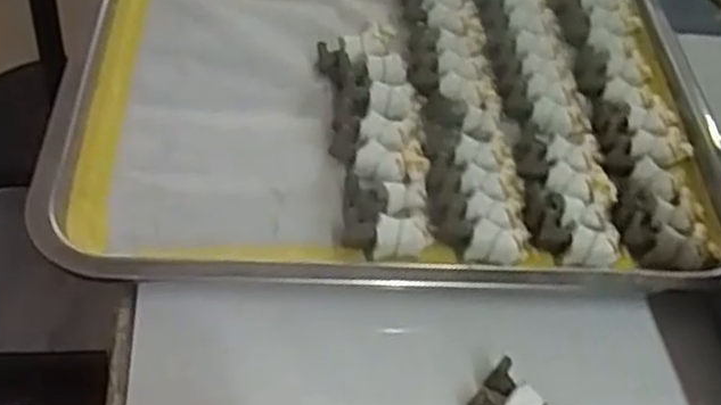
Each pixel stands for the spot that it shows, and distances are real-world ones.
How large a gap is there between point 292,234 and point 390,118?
8.2 cm

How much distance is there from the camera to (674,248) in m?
0.410

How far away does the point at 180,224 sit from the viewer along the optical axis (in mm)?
405

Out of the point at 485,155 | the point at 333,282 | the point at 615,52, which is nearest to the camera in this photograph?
the point at 333,282

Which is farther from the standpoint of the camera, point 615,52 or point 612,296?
point 615,52

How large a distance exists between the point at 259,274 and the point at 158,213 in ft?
0.219

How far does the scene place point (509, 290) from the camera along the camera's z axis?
1.272ft

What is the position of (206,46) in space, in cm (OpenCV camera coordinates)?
(-8.7, -8.9, 47.5)

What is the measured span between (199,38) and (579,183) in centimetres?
22.5

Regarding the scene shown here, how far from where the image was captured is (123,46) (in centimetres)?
45.8

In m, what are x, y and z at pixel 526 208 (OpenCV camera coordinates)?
(0.082, 0.002, 0.419)

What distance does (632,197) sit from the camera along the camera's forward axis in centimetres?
42.4

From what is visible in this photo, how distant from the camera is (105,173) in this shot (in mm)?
419

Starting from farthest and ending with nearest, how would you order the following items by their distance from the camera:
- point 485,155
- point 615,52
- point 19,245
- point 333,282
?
point 19,245, point 615,52, point 485,155, point 333,282

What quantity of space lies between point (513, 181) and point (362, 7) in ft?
0.536

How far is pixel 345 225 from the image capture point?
1.318 ft

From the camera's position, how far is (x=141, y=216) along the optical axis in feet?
1.336

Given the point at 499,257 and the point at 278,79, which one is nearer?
the point at 499,257

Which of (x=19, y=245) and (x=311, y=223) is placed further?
(x=19, y=245)

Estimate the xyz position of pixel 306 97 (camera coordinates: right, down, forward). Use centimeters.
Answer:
(-2.9, -5.8, 45.8)

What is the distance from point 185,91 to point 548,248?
209 mm

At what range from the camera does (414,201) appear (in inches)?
16.14

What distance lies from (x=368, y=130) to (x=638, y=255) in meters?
0.145
